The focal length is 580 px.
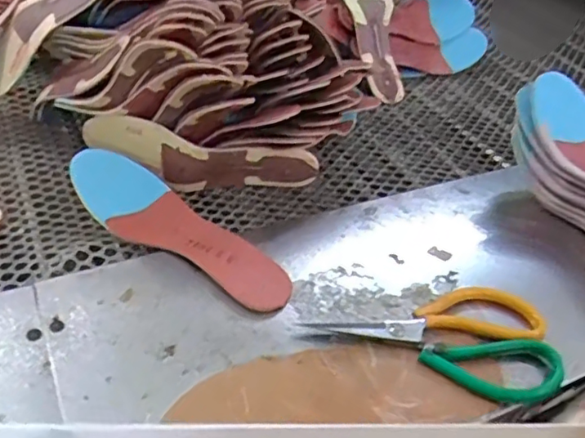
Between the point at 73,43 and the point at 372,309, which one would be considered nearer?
the point at 372,309

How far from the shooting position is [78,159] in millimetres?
507

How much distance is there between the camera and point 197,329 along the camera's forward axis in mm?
431

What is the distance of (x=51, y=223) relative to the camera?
0.535 metres

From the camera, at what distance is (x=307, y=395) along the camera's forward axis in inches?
15.80

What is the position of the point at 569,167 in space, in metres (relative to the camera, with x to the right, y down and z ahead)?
(0.254, -0.048, 0.533)

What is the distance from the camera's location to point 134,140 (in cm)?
55.5

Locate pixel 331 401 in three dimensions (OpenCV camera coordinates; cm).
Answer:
(2.7, 12.6, 40.0)

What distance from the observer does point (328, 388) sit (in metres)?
0.407

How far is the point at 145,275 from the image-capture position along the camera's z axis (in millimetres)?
468

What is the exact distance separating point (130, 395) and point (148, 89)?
26.5 centimetres

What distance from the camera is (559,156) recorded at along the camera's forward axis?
0.535 metres

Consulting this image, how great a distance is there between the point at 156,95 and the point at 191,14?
79mm

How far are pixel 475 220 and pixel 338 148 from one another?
16.9 centimetres

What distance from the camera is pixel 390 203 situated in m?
0.574

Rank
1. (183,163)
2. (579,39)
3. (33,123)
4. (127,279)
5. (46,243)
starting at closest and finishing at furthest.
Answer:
(127,279) < (46,243) < (183,163) < (33,123) < (579,39)

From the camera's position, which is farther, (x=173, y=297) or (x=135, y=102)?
(x=135, y=102)

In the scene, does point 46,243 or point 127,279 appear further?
point 46,243

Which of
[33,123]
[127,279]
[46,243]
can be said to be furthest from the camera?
[33,123]

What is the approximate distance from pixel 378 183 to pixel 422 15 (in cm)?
32.8

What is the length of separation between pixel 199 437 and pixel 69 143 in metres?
0.450

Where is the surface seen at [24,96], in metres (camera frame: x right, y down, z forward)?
(-0.325, -0.149, 0.703)

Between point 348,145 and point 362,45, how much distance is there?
0.185 meters
